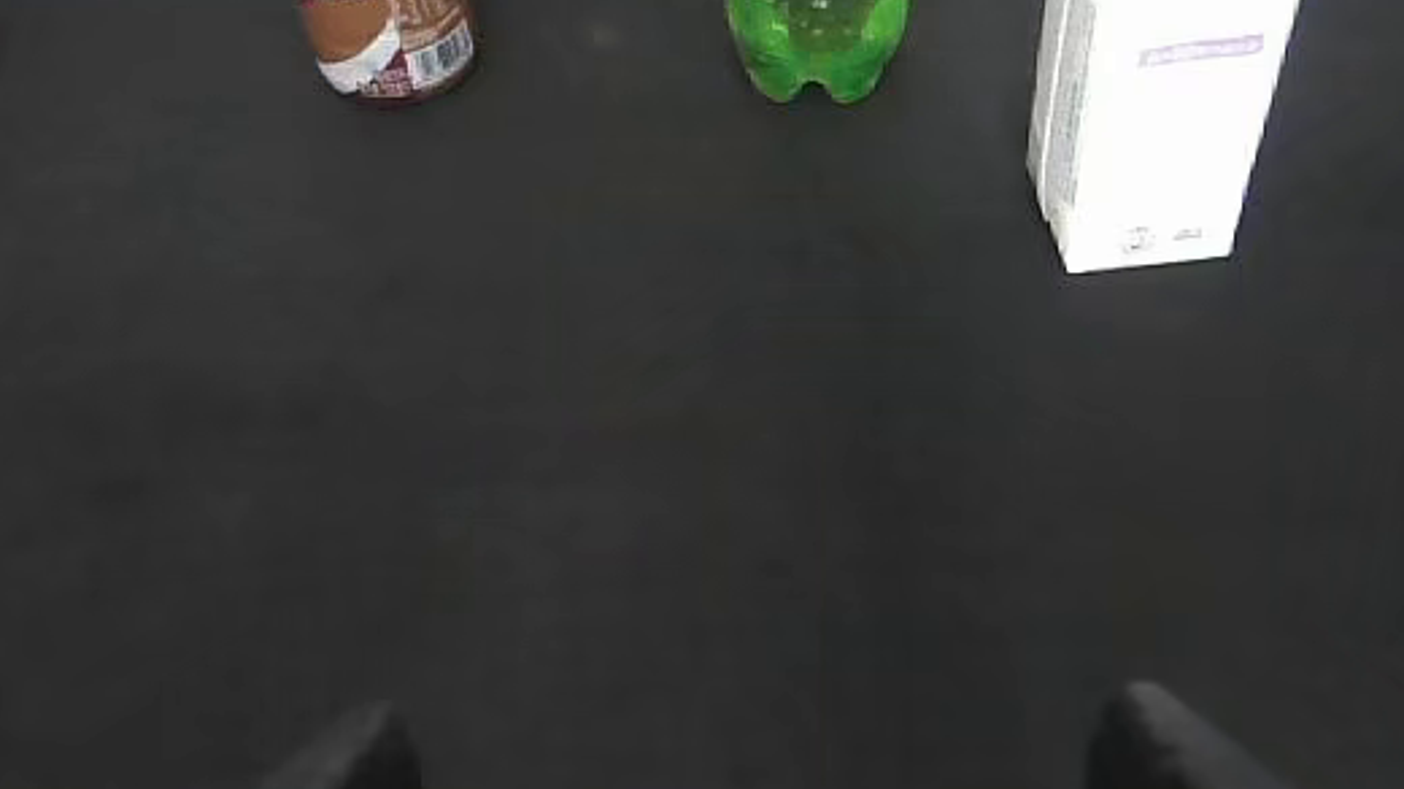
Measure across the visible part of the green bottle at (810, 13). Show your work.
Real size ≈ 5.6 cm
Endpoints: (727, 13), (908, 13)
Size in pixels = 908 − 727 = 181 px
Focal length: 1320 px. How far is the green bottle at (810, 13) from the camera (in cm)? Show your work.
Depth = focal length × real size / size in pixels = 1320 × 5.6 / 181 = 40.8 cm
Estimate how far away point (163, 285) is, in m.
0.399
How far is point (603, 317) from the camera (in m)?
0.377
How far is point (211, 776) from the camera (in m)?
0.306
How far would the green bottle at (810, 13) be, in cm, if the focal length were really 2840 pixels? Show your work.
Depth = focal length × real size / size in pixels = 2840 × 5.6 / 181 = 87.9 cm
